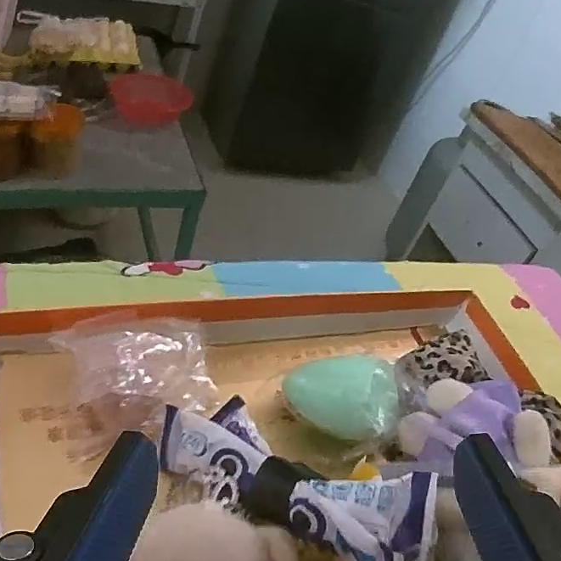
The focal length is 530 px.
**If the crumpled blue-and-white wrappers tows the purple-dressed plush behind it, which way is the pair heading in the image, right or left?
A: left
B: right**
A: left

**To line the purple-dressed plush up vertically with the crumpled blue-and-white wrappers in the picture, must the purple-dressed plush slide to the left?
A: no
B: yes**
B: yes

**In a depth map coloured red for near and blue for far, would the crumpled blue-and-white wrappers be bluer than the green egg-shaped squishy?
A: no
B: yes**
A: no

